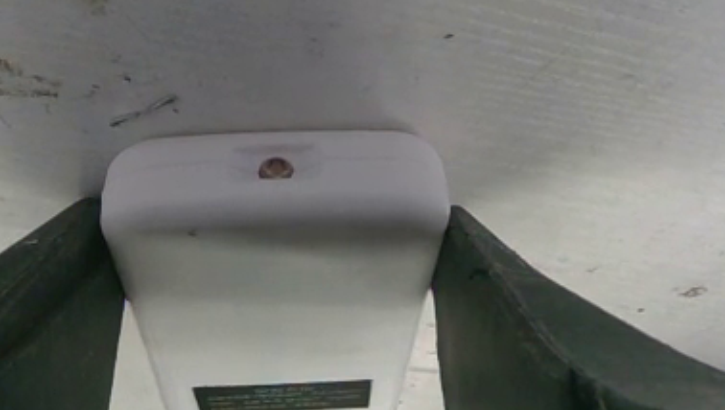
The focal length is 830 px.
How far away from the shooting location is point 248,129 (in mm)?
131

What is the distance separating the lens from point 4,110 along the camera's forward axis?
0.121 meters

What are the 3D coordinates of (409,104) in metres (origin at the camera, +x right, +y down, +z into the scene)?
(0.007, -0.016, 0.128)

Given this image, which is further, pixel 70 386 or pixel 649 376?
pixel 70 386

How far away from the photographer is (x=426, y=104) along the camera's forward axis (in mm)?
129

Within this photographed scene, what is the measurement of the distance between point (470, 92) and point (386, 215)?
0.023m

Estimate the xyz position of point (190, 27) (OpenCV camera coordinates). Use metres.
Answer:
(-0.023, -0.024, 0.110)

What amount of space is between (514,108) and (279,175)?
3.9cm

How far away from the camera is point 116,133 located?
0.421 feet

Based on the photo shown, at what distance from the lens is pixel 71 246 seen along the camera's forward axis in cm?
11.4

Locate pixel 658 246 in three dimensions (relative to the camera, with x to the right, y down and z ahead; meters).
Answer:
(0.060, 0.008, 0.176)

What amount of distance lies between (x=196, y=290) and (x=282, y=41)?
0.048 meters

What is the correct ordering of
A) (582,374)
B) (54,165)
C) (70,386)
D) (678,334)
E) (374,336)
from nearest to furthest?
(582,374) < (70,386) < (54,165) < (374,336) < (678,334)

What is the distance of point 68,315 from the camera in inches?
4.28

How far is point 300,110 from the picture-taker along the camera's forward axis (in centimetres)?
12.7

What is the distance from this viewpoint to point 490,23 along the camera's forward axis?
0.115 metres

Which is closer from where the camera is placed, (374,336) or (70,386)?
(70,386)

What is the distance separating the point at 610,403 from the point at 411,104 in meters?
0.071

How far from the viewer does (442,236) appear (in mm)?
133

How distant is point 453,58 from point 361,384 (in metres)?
0.082

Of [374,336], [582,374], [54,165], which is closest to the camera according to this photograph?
[582,374]

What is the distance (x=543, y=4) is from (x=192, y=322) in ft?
0.267

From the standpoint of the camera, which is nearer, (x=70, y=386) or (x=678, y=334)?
(x=70, y=386)
